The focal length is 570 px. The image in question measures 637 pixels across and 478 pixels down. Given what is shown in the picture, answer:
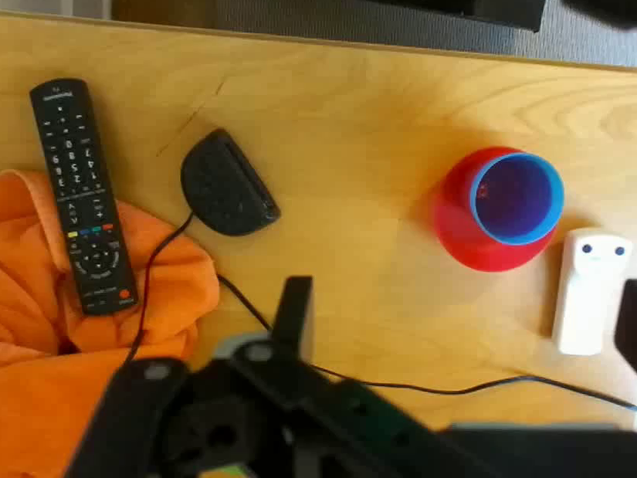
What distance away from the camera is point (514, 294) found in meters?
0.585

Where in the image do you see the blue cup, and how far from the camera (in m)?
(517, 198), 0.507 m

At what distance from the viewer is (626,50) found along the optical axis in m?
1.260

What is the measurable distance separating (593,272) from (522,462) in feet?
1.683

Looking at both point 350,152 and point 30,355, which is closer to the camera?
point 30,355

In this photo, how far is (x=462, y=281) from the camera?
0.581 metres

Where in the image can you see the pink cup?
[464, 229]

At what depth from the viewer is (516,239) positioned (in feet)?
1.544

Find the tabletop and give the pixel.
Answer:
(354,215)

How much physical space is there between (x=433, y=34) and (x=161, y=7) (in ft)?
1.988

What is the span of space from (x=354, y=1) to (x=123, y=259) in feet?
3.106

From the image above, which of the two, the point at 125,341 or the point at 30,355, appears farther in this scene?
the point at 125,341

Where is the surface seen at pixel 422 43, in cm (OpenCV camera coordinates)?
(23.7, -44.3, 127.1)

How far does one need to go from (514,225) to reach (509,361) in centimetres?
18.2

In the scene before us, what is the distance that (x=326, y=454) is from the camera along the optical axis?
91 mm

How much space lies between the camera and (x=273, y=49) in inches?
21.11

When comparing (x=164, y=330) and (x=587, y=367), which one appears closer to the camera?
(x=164, y=330)

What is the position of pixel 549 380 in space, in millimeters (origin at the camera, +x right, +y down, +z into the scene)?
(253, 155, 604)

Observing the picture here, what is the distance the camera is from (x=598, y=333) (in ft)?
1.875

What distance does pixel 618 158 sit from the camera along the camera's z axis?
552 millimetres
